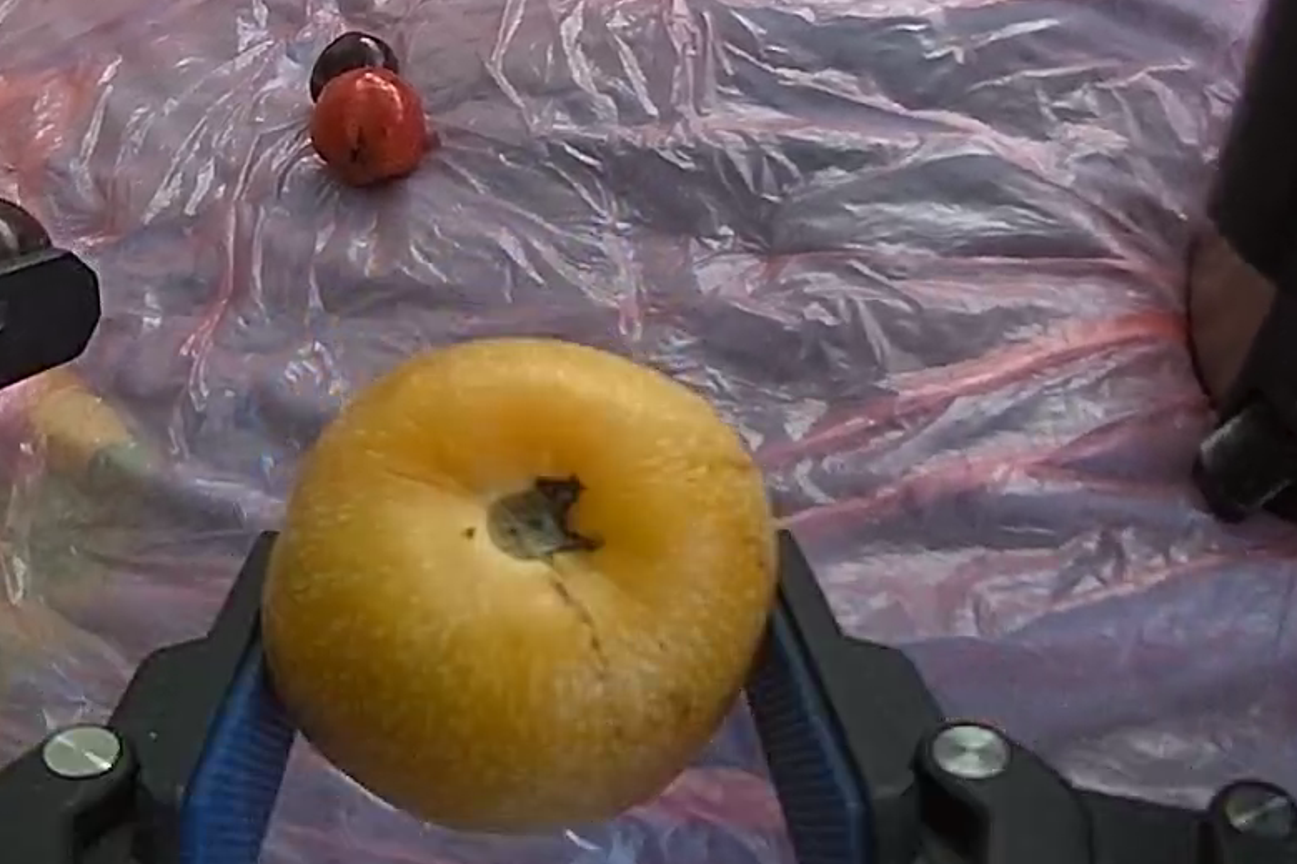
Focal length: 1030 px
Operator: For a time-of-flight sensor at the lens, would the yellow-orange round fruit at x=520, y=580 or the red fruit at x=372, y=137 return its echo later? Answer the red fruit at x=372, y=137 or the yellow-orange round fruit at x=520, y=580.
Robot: the red fruit
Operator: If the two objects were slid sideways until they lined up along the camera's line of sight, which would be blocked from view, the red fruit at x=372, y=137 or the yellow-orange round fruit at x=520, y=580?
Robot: the red fruit
